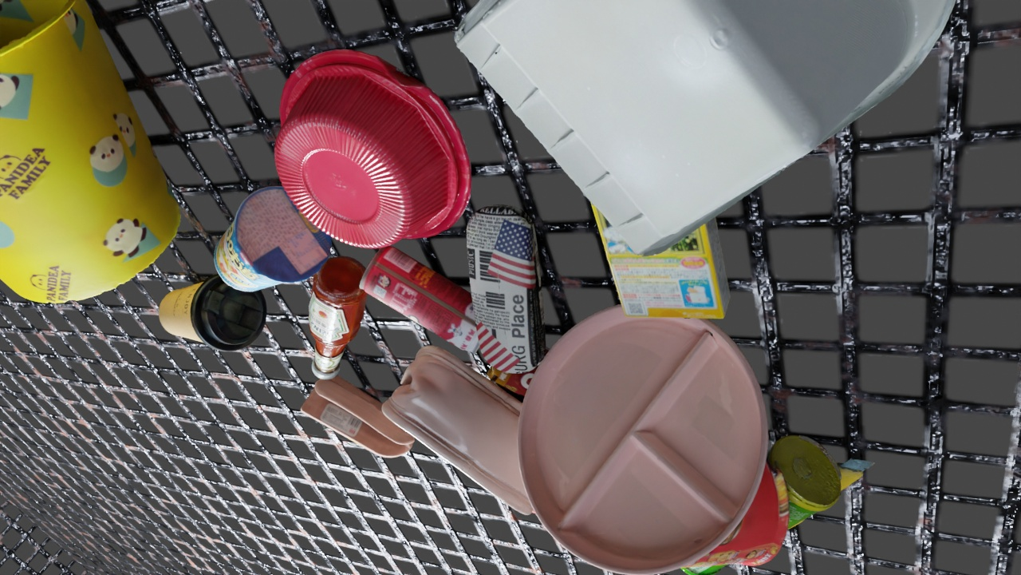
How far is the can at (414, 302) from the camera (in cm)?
72.8
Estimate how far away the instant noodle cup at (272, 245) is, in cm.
75.4
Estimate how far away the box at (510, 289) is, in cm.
66.9
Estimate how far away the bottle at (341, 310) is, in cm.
82.3
